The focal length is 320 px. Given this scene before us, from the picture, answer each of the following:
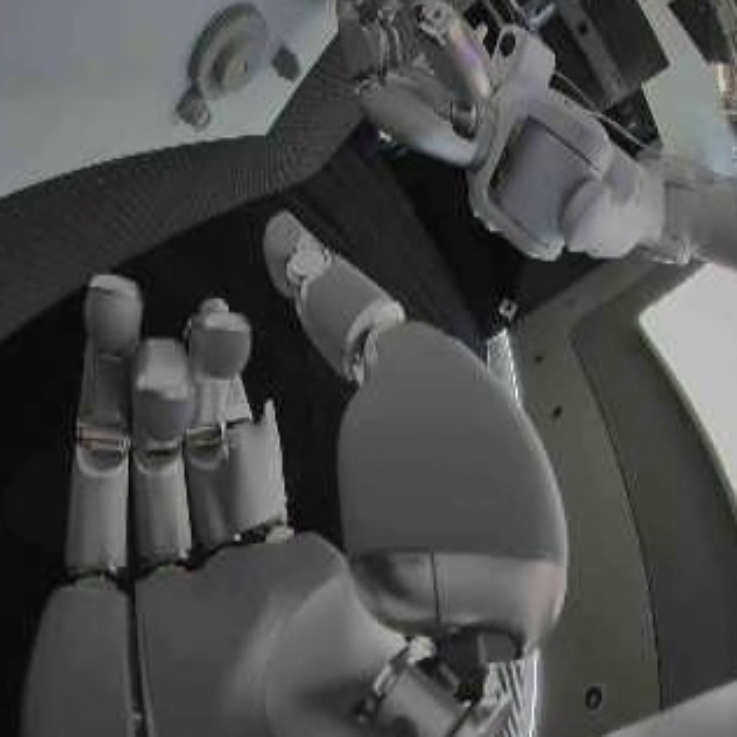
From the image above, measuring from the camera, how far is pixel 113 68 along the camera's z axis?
0.302 feet

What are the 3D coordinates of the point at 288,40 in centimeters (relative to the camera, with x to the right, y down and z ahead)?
(-5.4, -22.1, 20.1)

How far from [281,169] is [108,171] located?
36.7 cm

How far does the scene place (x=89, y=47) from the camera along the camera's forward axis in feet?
0.24

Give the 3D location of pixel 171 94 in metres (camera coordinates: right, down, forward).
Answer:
(-0.119, -0.145, 0.144)

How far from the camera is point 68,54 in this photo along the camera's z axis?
0.211 ft

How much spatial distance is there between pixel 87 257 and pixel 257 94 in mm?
198

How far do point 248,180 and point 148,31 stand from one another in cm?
31.8

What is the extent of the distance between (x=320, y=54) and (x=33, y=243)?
30.4 cm

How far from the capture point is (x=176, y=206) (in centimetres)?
27.4

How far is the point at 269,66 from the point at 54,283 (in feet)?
0.78

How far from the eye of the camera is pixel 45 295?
16.0 cm

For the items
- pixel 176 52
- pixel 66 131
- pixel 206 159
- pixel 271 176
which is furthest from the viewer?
pixel 271 176

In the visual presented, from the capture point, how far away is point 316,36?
227 mm

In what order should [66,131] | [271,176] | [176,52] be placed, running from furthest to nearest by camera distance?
1. [271,176]
2. [176,52]
3. [66,131]

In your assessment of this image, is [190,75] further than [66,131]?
Yes

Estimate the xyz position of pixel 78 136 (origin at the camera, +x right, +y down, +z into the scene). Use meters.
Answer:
(-0.150, -0.103, 0.100)

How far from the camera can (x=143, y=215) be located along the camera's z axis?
0.749 ft

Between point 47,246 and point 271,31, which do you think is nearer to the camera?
point 47,246

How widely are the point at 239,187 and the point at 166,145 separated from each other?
220mm

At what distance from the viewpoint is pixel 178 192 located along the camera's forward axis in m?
0.26

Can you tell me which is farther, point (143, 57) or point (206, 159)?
point (206, 159)

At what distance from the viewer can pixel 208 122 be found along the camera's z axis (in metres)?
0.17
